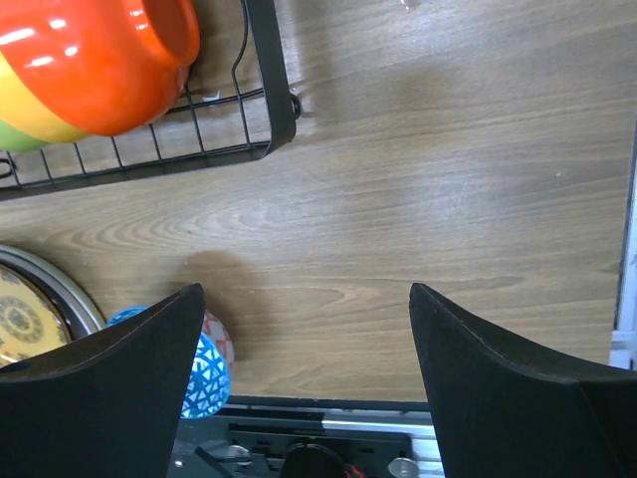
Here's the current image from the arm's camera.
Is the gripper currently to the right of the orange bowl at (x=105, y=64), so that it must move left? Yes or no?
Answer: yes
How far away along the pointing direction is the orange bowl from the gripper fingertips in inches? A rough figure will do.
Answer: 4 inches
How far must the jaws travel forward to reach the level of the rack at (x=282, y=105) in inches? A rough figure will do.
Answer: 5 inches
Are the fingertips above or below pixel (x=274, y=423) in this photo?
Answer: above
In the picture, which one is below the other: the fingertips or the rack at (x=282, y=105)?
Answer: the fingertips
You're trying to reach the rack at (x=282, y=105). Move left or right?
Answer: left
